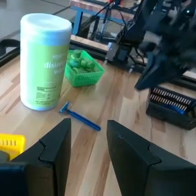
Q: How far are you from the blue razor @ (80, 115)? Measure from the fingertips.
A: ~14.2 inches
